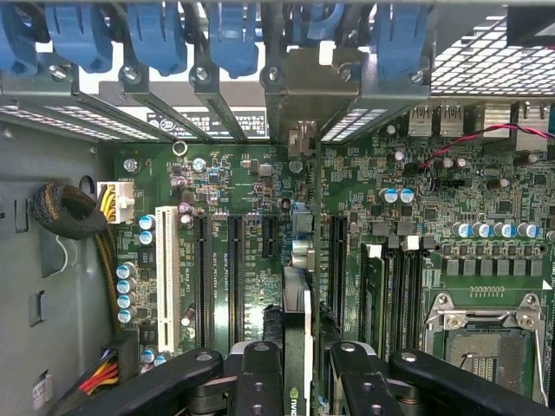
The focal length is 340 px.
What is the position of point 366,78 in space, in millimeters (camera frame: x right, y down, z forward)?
(25, -38, 96)

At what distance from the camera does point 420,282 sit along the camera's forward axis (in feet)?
0.686

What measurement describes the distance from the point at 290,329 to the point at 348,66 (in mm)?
91

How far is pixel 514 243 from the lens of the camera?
8.26 inches

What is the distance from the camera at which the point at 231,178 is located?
8.14 inches

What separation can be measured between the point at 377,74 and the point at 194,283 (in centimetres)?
16.2

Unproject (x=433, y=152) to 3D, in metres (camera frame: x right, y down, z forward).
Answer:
(0.094, -0.035, 0.204)

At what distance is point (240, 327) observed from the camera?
0.212 m

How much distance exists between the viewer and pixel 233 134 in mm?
179

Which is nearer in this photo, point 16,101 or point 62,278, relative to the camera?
point 16,101

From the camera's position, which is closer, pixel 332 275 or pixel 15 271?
pixel 15 271

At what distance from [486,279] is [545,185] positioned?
68 mm

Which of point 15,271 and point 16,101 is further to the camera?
point 15,271

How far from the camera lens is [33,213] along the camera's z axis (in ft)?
0.475

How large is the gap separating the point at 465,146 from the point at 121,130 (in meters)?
0.192

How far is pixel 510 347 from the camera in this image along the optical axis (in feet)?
0.700

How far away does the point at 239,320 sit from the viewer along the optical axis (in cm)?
21.2

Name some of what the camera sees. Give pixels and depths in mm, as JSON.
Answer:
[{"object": "gpu", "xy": [296, 306], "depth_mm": 129}, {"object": "bracket", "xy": [304, 86], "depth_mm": 97}, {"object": "motherboard", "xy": [260, 186], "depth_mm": 207}]
